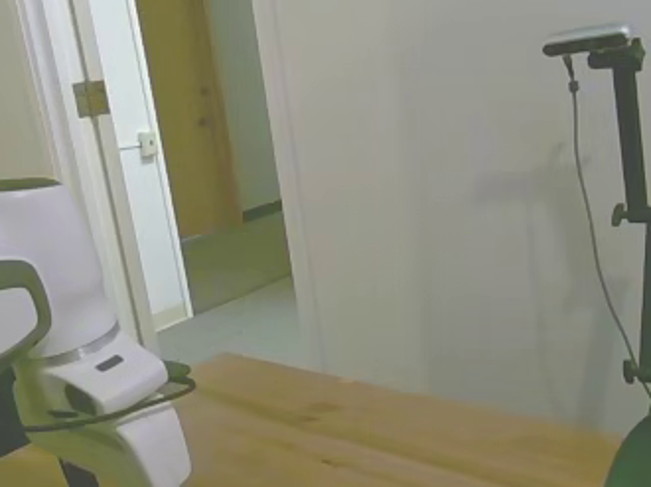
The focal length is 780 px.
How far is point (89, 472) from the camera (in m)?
0.713
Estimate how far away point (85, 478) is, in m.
0.710
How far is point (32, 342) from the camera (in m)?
0.556
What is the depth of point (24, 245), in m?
0.564
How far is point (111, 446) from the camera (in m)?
0.622
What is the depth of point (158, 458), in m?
0.598
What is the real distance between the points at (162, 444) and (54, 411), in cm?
10.3
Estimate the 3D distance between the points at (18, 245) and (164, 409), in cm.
16.5
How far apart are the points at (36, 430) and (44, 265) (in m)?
0.207
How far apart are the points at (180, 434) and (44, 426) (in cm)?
15.7
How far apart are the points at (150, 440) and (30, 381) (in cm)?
10.9
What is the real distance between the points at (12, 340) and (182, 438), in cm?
15.3
